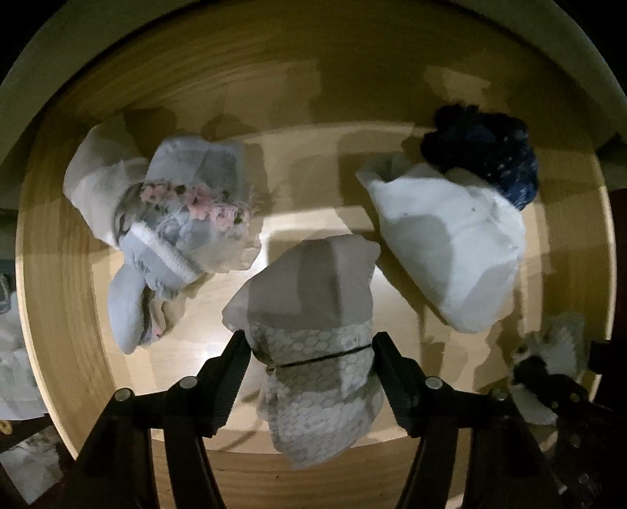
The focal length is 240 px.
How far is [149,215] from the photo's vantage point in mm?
96

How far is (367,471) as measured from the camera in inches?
4.63

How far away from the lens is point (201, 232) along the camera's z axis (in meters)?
0.107

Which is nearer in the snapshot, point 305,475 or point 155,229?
point 155,229

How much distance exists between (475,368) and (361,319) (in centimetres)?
11.9

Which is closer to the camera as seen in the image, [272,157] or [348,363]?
[348,363]

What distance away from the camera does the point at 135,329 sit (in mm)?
109

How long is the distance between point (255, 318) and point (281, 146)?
0.101m

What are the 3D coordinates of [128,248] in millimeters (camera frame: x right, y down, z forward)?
(-92, -11, 96)

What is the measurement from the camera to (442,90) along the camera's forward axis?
0.127 metres

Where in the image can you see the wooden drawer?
(59, 274)

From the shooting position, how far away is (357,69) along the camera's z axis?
4.99 inches

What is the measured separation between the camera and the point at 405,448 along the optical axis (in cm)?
13.0

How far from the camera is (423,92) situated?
12.8cm

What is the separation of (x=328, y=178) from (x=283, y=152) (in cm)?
3.2

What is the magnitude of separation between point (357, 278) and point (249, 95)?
0.141 metres

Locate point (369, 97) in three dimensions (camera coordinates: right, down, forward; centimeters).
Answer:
(4.0, -11.7, 12.9)
